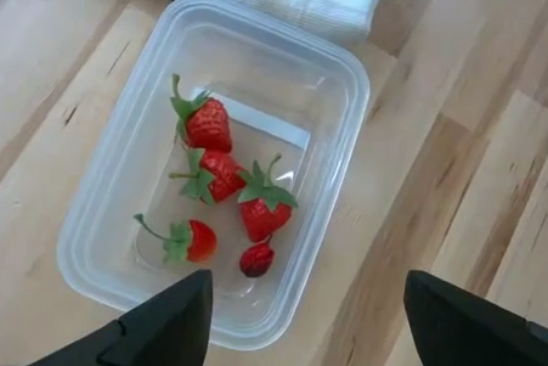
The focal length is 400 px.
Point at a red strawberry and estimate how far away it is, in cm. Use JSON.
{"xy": [203, 119], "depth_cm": 22.9}
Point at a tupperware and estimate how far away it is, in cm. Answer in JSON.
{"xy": [287, 80], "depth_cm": 27.2}
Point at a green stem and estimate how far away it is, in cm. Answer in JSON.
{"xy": [139, 217], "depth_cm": 24.7}
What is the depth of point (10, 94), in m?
0.247
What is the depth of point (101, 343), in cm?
6.4
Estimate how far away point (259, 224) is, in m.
0.230
